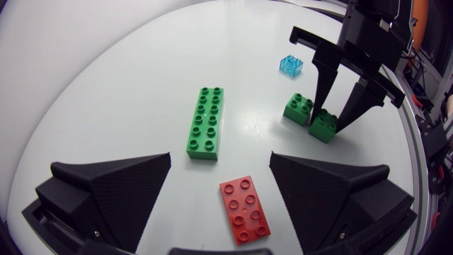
the red brick at column 243, row 211 depth from viewpoint:
12.5 cm
the long green brick at column 206, row 122 grasp width:
3.1 cm
estimated 3D distance, the red brick at column 243, row 211 to the long green brick at column 206, row 122:
10.3 cm
